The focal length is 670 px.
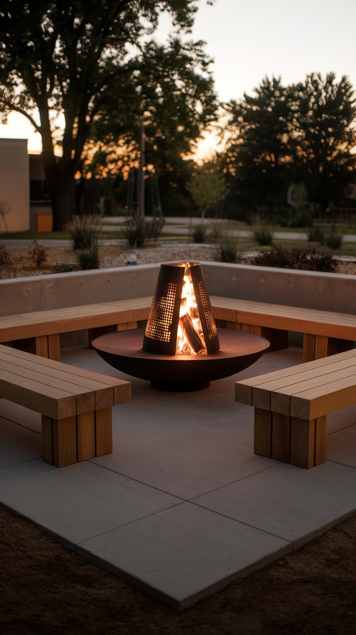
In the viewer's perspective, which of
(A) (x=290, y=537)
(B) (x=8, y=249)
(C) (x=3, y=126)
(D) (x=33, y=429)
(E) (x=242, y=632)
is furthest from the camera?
(C) (x=3, y=126)

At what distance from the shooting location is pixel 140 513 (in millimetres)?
2846

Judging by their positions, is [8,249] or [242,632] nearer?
[242,632]

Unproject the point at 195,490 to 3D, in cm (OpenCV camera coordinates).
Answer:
(8, 81, 312)

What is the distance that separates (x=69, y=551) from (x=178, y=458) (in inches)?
42.5

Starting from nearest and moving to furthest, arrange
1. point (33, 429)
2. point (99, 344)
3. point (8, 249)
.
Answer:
point (33, 429), point (99, 344), point (8, 249)

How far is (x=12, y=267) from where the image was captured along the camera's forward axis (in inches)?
314

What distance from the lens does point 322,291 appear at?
6.23 m

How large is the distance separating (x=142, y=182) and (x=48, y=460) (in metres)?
16.7

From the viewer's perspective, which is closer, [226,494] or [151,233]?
[226,494]

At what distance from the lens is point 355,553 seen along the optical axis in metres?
2.58

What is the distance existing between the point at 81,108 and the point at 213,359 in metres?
14.8

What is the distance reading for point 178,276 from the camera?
14.6 ft

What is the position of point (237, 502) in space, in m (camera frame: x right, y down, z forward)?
(0.27, 0.83, 2.97)

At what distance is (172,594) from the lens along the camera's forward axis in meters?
2.22

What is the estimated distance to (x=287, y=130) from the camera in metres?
25.1

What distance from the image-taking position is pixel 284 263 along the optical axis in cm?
791

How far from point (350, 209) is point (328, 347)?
1386 centimetres

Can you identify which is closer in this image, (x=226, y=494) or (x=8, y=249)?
(x=226, y=494)

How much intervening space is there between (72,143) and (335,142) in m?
7.08

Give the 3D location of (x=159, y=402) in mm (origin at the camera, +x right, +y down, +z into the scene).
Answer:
(-125, 586, 4605)

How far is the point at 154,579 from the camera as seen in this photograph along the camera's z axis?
2.31 meters

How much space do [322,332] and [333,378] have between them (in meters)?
1.76
